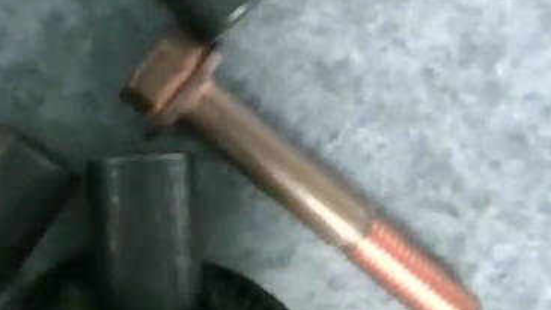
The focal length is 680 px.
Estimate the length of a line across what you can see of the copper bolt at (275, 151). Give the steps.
Actual size ≈ 8.1 cm
Edges: (147, 57), (478, 301)
Apparent size = √((478 − 147)² + (301 − 57)²) = 411 px
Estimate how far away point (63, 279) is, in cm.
11.3
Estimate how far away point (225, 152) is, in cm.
12.6
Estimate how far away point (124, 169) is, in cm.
10.7
